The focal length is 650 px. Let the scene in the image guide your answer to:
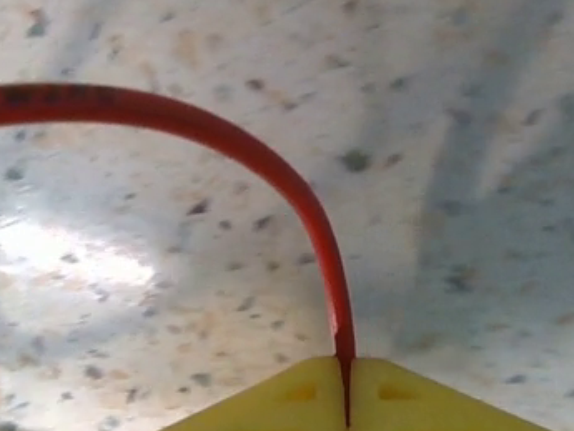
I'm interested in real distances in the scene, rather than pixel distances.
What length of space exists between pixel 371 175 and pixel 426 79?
15 millimetres

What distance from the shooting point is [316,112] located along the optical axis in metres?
0.09

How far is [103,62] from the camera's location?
0.09 meters

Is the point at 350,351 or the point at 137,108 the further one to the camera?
the point at 350,351

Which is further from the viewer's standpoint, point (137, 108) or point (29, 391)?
point (29, 391)

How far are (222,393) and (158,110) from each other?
51 millimetres

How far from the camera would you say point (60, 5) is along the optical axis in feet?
0.28

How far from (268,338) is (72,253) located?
0.102ft

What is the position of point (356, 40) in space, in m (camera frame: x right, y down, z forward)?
(0.009, -0.023, 0.084)

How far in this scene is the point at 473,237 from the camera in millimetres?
94

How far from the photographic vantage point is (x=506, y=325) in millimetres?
98

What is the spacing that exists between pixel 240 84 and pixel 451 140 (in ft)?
0.10

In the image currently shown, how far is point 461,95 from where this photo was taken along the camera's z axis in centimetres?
8.6

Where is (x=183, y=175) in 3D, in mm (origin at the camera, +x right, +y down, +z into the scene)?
(-14, -6, 92)

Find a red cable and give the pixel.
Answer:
[205,130]

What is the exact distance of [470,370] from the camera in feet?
0.33

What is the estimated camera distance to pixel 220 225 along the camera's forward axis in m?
0.10
